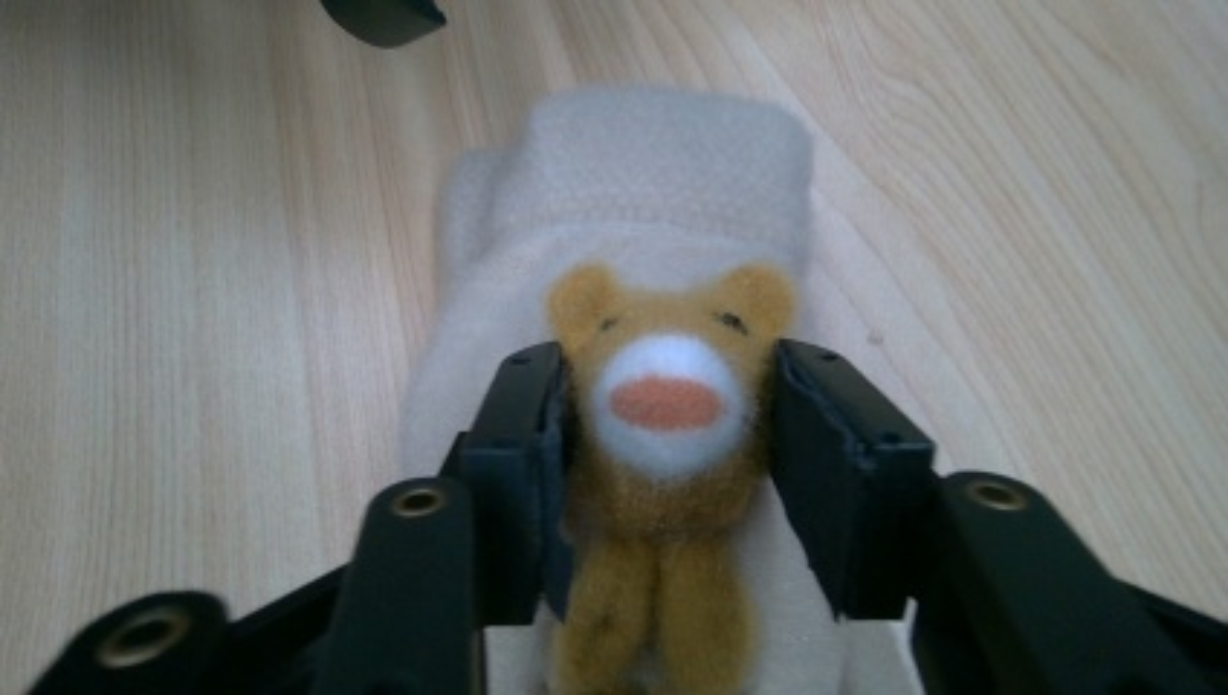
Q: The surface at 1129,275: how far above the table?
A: It's 0 mm up.
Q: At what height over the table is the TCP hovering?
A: The drop is 52 mm.
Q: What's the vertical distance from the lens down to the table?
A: The camera is at 159 mm.
